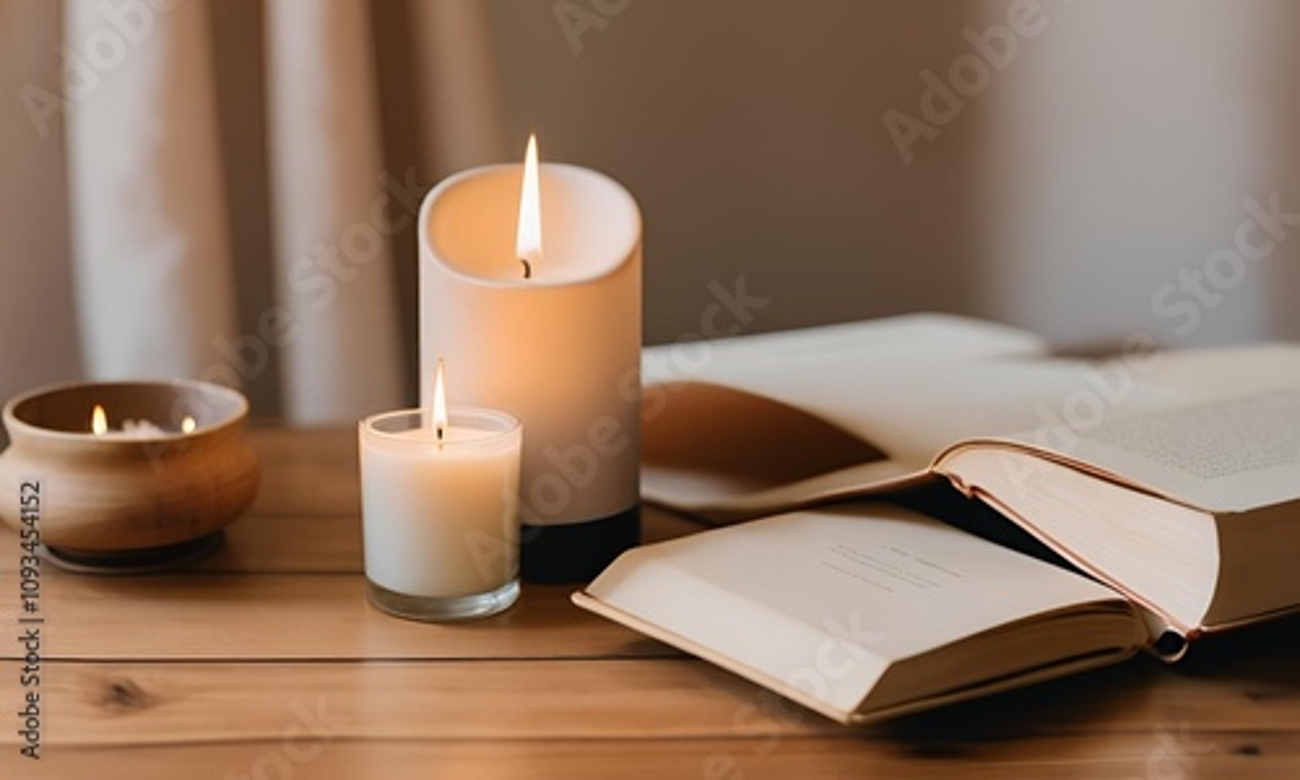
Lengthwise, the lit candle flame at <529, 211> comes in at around 2.2in.
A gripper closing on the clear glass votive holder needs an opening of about 2.3in.
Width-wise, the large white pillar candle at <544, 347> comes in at 3.4in.
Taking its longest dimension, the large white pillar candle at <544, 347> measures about 6.4in.
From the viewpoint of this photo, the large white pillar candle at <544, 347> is 38.3in away.
